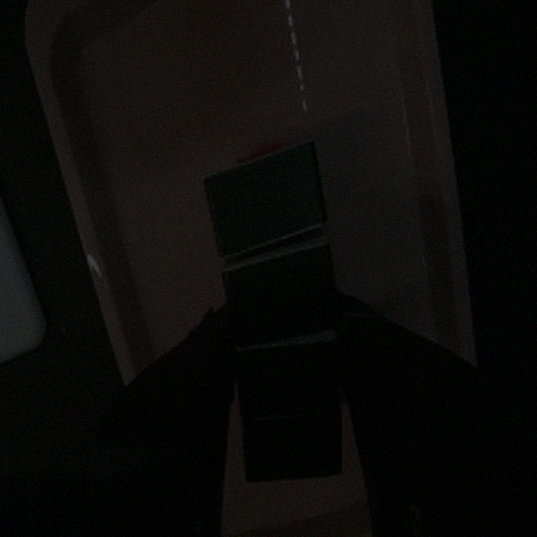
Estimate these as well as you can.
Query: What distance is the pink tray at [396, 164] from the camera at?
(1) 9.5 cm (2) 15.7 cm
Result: (2)
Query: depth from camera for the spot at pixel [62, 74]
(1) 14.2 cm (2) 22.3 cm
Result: (1)
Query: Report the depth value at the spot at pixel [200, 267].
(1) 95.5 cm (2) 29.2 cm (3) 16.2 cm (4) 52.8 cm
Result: (3)
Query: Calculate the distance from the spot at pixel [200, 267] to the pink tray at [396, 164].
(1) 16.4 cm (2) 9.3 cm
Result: (2)
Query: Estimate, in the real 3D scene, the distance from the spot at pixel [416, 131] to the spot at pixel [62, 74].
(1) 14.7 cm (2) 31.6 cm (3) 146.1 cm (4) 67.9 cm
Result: (1)
